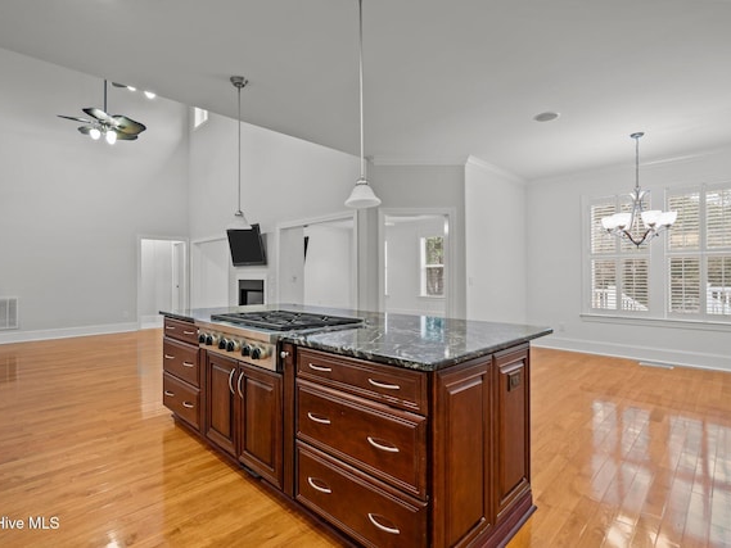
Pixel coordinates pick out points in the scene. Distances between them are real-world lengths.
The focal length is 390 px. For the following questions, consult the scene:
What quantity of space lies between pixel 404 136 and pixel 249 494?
12.1ft

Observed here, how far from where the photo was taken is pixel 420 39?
8.19 feet

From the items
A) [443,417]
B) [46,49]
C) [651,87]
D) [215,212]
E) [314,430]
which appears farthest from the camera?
[215,212]

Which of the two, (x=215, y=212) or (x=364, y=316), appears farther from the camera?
(x=215, y=212)

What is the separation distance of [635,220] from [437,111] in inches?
140

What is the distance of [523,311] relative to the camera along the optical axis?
637cm

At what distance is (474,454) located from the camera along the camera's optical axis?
1605 millimetres

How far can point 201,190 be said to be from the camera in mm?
8451

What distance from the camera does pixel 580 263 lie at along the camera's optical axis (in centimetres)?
597

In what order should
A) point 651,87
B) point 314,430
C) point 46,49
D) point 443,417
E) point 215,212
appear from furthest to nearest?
point 215,212 → point 651,87 → point 46,49 → point 314,430 → point 443,417

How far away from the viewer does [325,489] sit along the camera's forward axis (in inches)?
68.3

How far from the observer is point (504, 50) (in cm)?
265

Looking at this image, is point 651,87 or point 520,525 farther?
point 651,87

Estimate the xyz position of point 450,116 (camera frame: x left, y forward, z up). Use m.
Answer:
(-0.81, 3.78, 1.51)

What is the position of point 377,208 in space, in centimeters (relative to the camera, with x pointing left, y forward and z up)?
(-14, 510, 85)

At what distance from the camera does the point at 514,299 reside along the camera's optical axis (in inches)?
240

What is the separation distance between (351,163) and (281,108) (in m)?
1.93

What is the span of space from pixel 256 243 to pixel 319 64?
14.8ft

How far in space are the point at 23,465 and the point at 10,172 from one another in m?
6.28

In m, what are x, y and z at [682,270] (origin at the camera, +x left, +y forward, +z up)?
(-4.07, 5.18, 0.05)

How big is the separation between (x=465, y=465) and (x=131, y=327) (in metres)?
8.05

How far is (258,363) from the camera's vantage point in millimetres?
2061

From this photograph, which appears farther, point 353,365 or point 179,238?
point 179,238
